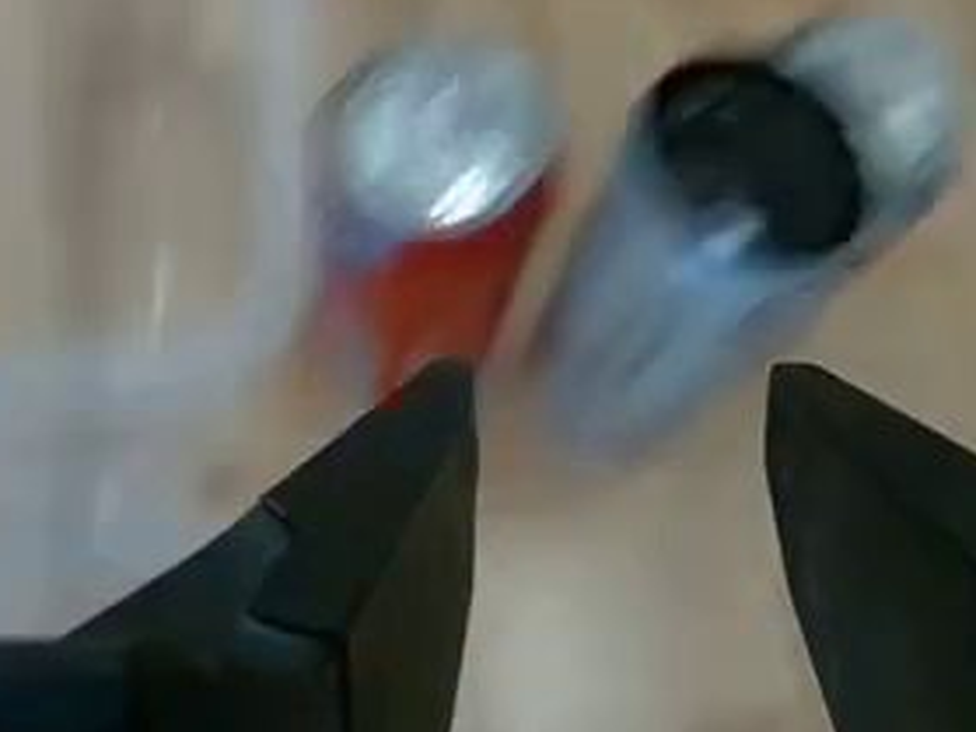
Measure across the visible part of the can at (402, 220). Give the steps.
Physical size ≈ 5.3 cm
Edges: (323, 220), (543, 220)
Size in pixels = 543 - 323 = 220 px
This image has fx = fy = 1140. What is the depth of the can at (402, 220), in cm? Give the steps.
Distance from the camera = focal length · physical size / size in pixels = 1140 · 5.3 / 220 = 27.5 cm
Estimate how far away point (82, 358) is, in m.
0.35
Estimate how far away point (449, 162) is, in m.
0.27
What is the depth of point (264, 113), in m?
0.41
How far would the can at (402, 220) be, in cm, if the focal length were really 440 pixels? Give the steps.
Distance from the camera = focal length · physical size / size in pixels = 440 · 5.3 / 220 = 10.6 cm
